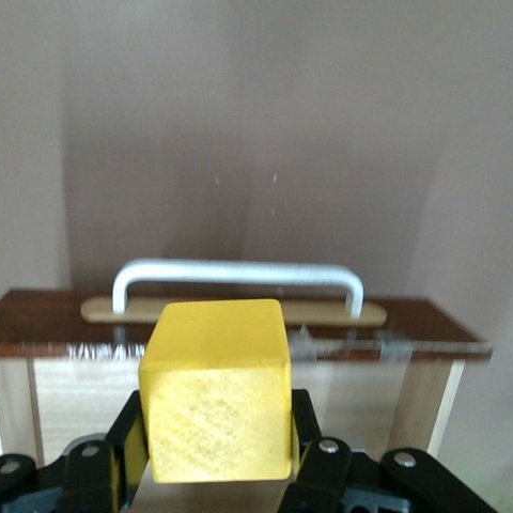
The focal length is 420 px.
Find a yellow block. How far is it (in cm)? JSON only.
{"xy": [215, 366], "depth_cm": 12.7}
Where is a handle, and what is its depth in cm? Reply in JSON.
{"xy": [149, 269], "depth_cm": 25.5}
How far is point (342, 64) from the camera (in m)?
0.360
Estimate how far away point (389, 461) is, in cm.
10.6
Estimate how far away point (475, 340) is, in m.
0.269
